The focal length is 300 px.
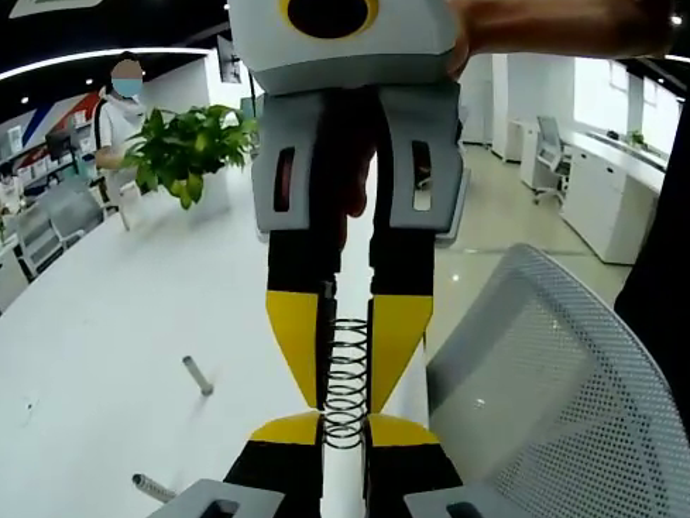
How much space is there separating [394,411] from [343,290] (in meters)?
0.208

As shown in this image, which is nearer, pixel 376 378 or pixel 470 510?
pixel 470 510

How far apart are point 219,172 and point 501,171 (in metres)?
3.977

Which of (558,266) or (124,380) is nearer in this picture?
(558,266)

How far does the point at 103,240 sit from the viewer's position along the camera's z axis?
76.6 cm

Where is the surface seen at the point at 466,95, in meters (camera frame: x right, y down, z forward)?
(2.094, -2.895, 4.349)

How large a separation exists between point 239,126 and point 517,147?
451.6 cm

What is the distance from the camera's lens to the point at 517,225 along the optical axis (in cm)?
224.1

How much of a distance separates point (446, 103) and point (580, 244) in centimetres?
261.6

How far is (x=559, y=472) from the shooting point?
12.9 cm

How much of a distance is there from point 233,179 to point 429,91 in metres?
1.117

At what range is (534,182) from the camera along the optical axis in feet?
9.118

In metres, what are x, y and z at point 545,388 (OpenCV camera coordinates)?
(0.155, 0.097, 0.176)

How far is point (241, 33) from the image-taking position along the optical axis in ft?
0.238

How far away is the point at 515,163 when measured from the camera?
4.000 metres

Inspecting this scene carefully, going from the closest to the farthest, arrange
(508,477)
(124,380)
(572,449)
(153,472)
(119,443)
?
(572,449) → (508,477) → (153,472) → (119,443) → (124,380)

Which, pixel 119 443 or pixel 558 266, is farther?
pixel 119 443

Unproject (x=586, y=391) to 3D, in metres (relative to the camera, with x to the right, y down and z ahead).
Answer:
(0.166, 0.088, 0.139)

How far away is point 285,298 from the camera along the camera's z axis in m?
0.104

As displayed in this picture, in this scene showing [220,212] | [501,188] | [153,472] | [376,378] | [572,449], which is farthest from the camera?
[501,188]

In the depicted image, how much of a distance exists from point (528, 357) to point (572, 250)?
91.22 inches

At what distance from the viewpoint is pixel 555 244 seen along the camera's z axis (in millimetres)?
1927

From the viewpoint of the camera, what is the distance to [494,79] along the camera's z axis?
372.0cm
